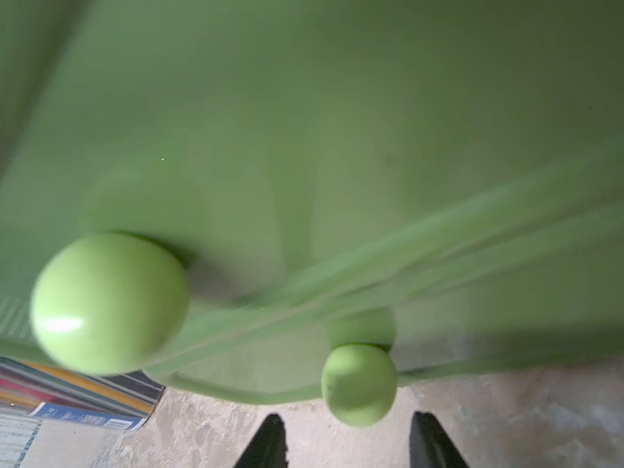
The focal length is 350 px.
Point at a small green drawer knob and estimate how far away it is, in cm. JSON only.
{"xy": [110, 292], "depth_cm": 5.2}
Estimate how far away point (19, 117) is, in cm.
4.2
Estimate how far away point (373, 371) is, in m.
0.10
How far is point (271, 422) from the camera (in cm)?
8.9
